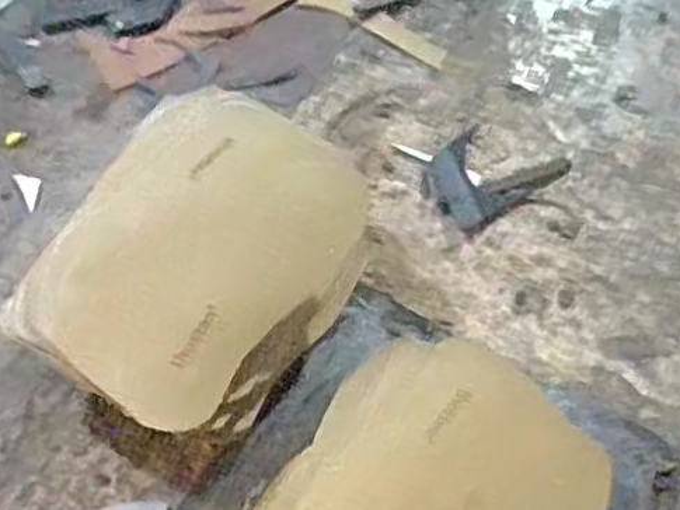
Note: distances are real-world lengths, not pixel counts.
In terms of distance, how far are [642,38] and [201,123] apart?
20.14 inches

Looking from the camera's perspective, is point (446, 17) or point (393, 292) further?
point (446, 17)

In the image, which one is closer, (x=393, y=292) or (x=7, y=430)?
(x=7, y=430)

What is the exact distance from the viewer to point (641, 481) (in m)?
0.642

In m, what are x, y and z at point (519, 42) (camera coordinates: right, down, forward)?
(0.195, -0.231, 0.868)

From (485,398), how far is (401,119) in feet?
1.065

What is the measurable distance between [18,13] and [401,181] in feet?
1.571

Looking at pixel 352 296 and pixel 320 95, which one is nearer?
pixel 352 296

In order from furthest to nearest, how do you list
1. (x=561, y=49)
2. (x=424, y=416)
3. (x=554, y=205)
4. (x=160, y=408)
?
(x=561, y=49), (x=554, y=205), (x=424, y=416), (x=160, y=408)

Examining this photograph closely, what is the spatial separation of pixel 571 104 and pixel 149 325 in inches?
19.85

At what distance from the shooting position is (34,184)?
781 mm

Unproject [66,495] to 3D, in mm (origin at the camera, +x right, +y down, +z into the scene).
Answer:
(-209, 183, 600)

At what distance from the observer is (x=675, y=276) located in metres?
0.744

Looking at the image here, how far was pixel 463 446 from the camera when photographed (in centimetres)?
59.7

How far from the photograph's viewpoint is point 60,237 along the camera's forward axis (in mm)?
591

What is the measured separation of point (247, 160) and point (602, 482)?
0.361 meters

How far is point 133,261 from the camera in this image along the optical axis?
1.890ft

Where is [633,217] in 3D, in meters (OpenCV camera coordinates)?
(0.280, -0.036, 0.767)

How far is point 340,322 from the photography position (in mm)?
682

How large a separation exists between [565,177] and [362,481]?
0.376m

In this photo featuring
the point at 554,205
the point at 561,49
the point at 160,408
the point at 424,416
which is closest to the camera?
the point at 160,408

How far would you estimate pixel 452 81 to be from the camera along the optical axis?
84.1 cm

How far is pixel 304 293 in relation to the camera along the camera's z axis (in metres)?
0.598
